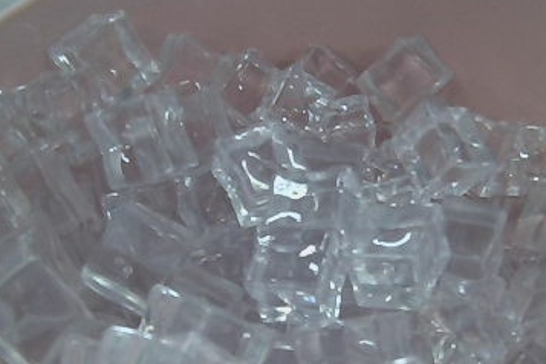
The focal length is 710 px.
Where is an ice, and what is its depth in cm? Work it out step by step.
Pixel: (409, 74)
Edges: (371, 102), (435, 52)
Span in pixels = sqrt((435 - 371)^2 + (102 - 52)^2) = 81 px
True span ≈ 2.7 cm
Depth = focal length * true span / span in pixels = 710 * 2.7 / 81 = 23.7 cm
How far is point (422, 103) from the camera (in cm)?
24.2
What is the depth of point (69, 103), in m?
0.215
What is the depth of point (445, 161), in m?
0.221
